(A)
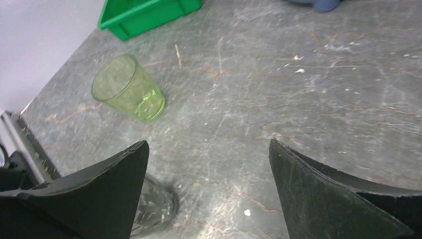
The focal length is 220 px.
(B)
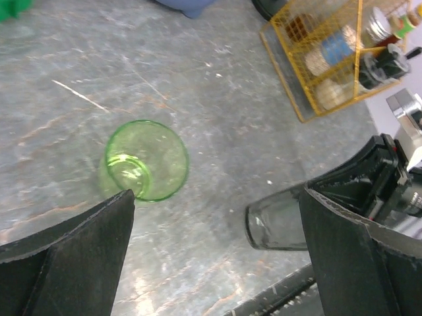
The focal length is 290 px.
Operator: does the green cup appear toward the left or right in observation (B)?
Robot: left
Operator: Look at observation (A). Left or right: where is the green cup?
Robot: left
